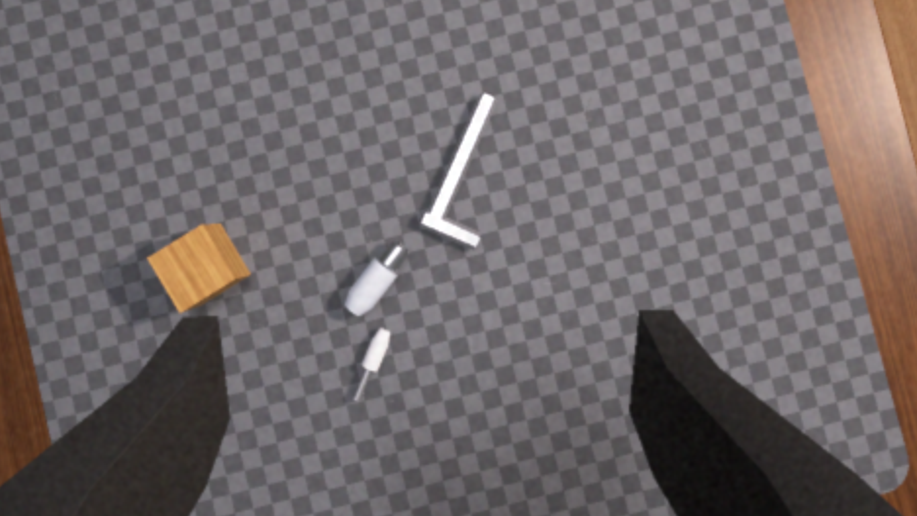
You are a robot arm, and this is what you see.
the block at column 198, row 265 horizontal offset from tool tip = 0.11 m left
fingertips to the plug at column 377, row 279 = 0.27 m
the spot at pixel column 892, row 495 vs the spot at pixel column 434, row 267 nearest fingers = the spot at pixel column 434, row 267
